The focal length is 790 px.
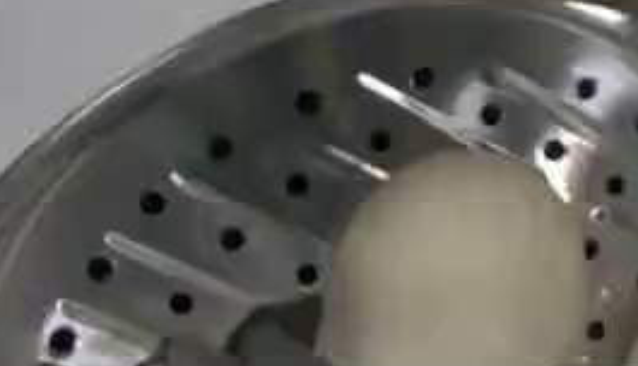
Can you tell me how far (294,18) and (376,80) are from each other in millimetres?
75

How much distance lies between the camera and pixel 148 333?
0.791ft

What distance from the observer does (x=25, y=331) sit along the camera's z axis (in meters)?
0.237

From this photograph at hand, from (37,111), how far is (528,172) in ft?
0.757

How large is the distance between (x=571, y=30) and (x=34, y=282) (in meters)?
0.171

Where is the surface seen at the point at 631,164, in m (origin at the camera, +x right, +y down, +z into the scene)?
(0.103, -0.005, 0.247)

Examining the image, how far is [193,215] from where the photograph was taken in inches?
9.30

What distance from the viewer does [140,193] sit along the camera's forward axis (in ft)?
0.765

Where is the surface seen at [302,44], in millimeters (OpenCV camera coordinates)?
(-4, -40, 229)

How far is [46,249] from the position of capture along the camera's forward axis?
0.232 m

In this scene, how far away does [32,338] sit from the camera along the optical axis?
23.8 cm

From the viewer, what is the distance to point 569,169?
24.6 cm

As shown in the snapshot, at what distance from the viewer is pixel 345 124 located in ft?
0.774

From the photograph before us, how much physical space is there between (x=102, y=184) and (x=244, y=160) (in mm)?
39

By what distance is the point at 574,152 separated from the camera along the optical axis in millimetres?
245

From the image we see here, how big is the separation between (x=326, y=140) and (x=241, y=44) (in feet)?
0.252

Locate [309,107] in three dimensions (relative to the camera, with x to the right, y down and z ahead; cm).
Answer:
(-0.2, -2.3, 23.7)
